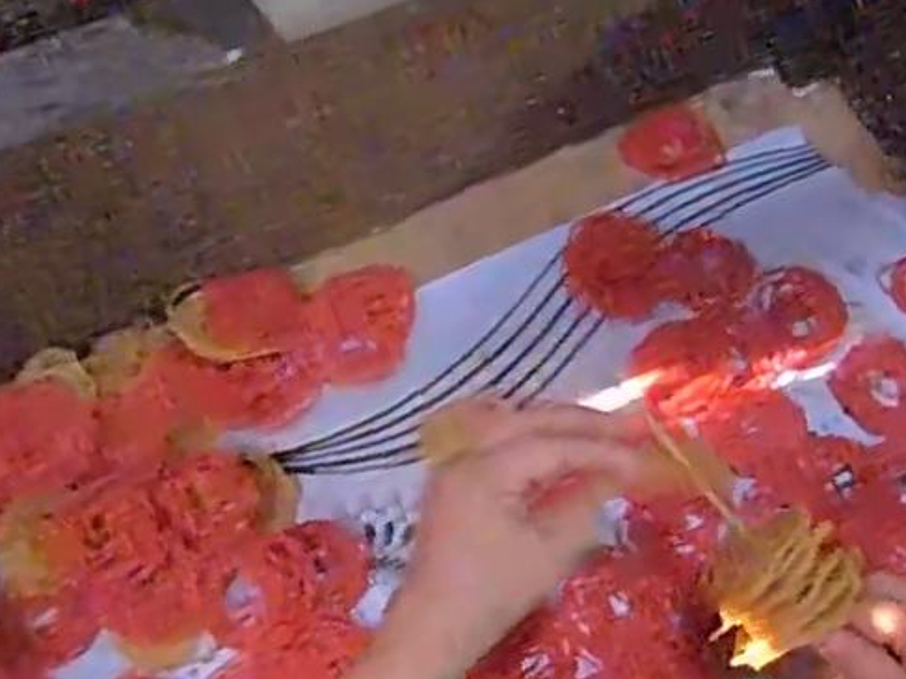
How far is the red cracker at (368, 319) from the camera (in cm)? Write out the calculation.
Endpoints: (362, 268), (362, 385)
Real size ≈ 7.5 cm
Apparent size = 385 − 268 = 117 px
Focal length ≈ 1070 px
Distance = focal length × real size / apparent size = 1070 × 7.5 / 117 = 68.6 cm
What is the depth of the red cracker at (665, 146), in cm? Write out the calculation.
Endpoints: (621, 158), (719, 131)
Real size ≈ 7.0 cm
Apparent size = √((719 − 621)² + (158 − 131)²) = 102 px
Distance = focal length × real size / apparent size = 1070 × 7.0 / 102 = 73.4 cm
